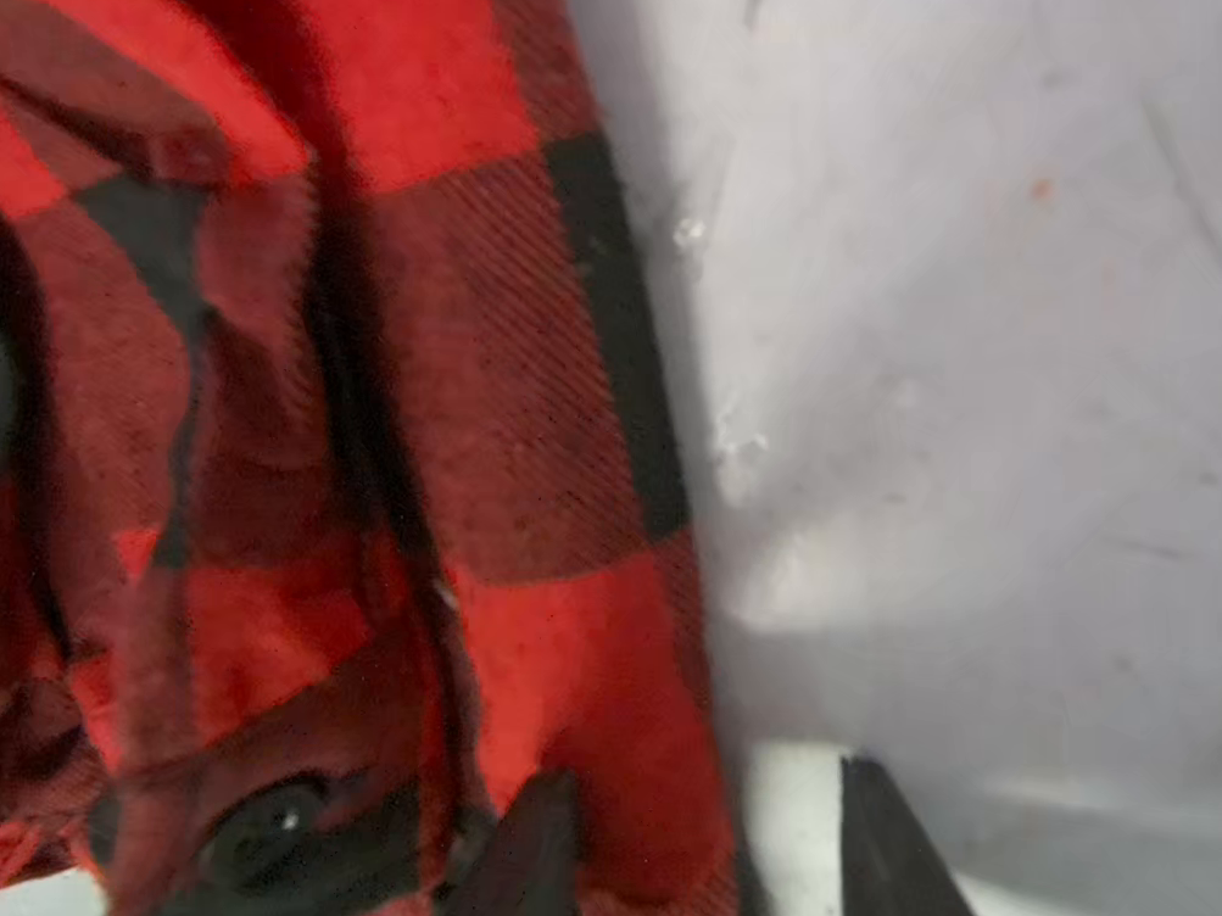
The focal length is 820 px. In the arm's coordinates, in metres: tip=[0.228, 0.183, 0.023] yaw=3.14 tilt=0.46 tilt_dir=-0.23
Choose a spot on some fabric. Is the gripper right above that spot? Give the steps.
Fabric: pixel (73, 147)
Spot straight below the gripper: (689, 814)
Offset right in the image: about -0.071 m
Offset up in the image: about 0.068 m
Image right, in the arm's axes = (cos(yaw), sin(yaw)) = (cos(3.14), sin(3.14)) = (-1.000, 0.002)
Image up, in the arm's axes = (-sin(yaw), cos(yaw)) = (-0.002, -1.000)
Move = offset right * image right + offset up * image up = -0.071 * (-1.000, 0.002) + 0.068 * (-0.002, -1.000) = (0.071, -0.068) m
Goal = tip + move = (0.228, 0.183) + (0.071, -0.068) = (0.299, 0.115) m
Length of the move = sqrt(0.071^2 + (-0.068)^2) = 0.098 m
Lined up (within 0.02 m)? 0.098 >= 0.02, so no
